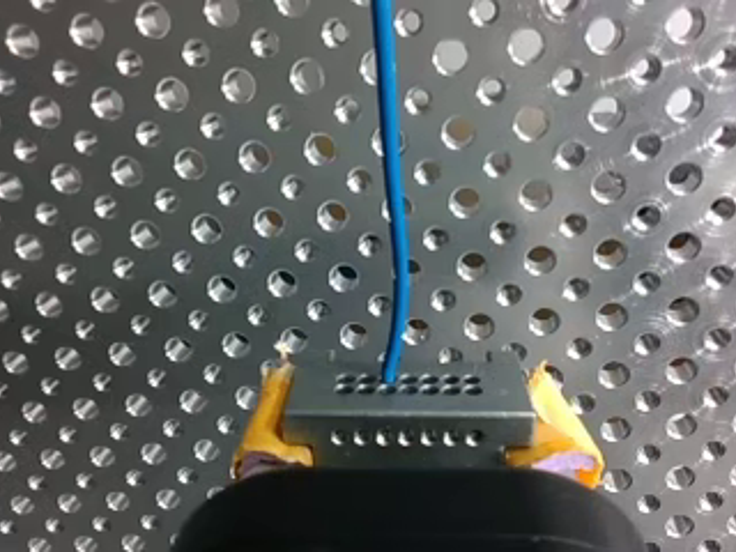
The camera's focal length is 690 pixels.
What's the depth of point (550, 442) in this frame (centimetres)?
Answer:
about 11.0 centimetres
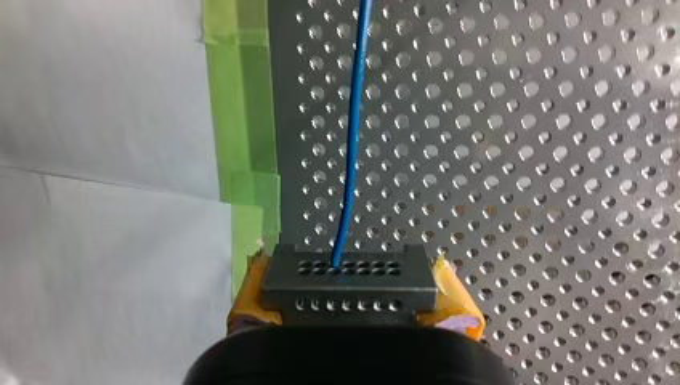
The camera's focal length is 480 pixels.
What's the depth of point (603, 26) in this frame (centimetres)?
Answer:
about 28.1 centimetres
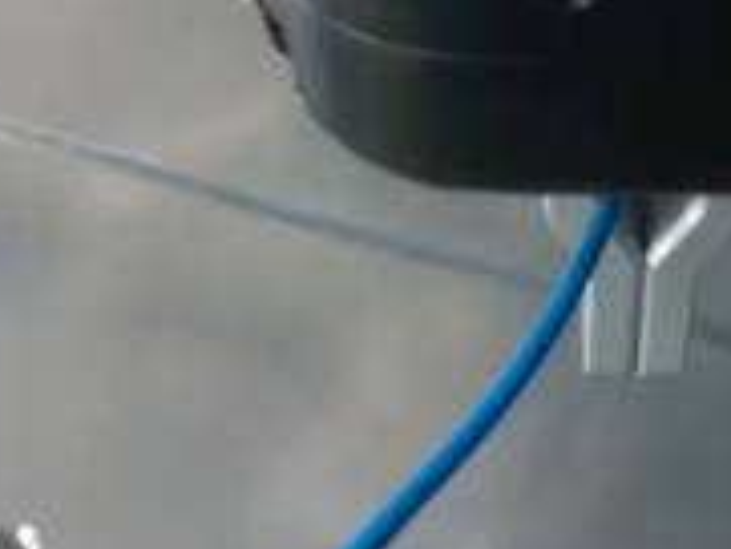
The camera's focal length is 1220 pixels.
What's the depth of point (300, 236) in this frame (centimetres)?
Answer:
about 20.5 centimetres
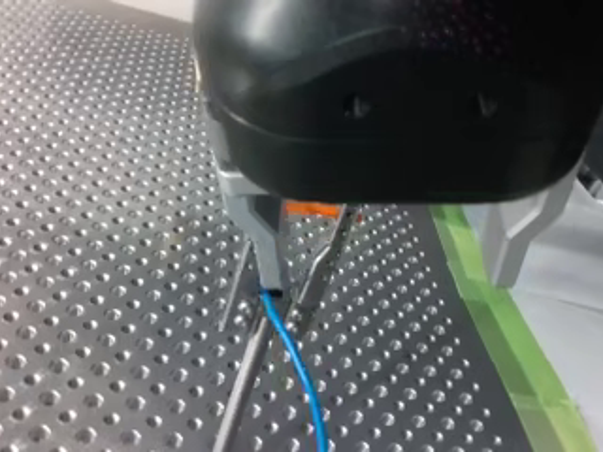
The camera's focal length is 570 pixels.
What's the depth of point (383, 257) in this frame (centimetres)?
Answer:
about 46.2 centimetres
